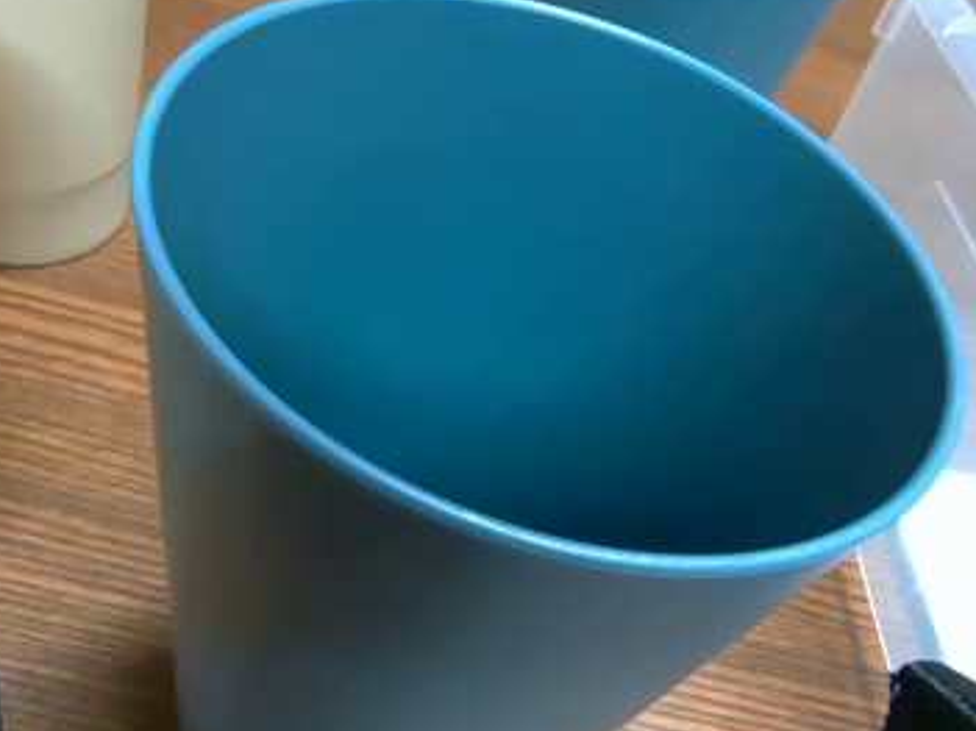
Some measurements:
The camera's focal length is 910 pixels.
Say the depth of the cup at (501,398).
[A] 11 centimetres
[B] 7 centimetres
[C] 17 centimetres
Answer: C
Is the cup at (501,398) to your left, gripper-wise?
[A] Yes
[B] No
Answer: B
